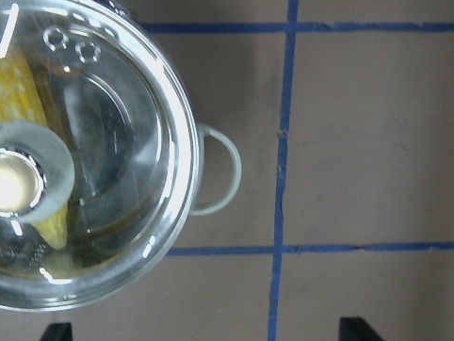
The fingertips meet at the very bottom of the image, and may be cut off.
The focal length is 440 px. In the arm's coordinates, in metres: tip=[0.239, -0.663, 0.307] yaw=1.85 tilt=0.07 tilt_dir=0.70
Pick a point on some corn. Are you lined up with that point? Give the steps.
Corn: pixel (0, 84)
Spot straight below the gripper: (179, 206)
Error right in the picture ≈ -0.138 m
Error up in the picture ≈ 0.095 m
Picture right, in the arm's axes = (cos(yaw), sin(yaw)) = (cos(1.85), sin(1.85)) = (-0.276, 0.961)
Picture up, in the arm's axes = (-sin(yaw), cos(yaw)) = (-0.961, -0.276)
Move = error right · picture right + error up · picture up = -0.138 · (-0.276, 0.961) + 0.095 · (-0.961, -0.276) = (-0.053, -0.159) m
Goal = tip + move = (0.239, -0.663) + (-0.053, -0.159) = (0.186, -0.822) m
Distance to move = √((-0.053)² + (-0.159)²) = 0.168 m
Lined up (within 0.02 m)? 0.168 ≥ 0.02, so no
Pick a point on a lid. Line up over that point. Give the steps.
Lid: pixel (33, 145)
Spot straight below the gripper: (179, 206)
Error right in the picture ≈ -0.093 m
Error up in the picture ≈ 0.055 m
Picture right, in the arm's axes = (cos(yaw), sin(yaw)) = (cos(1.85), sin(1.85)) = (-0.276, 0.961)
Picture up, in the arm's axes = (-sin(yaw), cos(yaw)) = (-0.961, -0.276)
Move = error right · picture right + error up · picture up = -0.093 · (-0.276, 0.961) + 0.055 · (-0.961, -0.276) = (-0.027, -0.105) m
Goal = tip + move = (0.239, -0.663) + (-0.027, -0.105) = (0.212, -0.768) m
Distance to move = √((-0.027)² + (-0.105)²) = 0.108 m
Lined up before moving (within 0.02 m)? 0.108 ≥ 0.02, so no
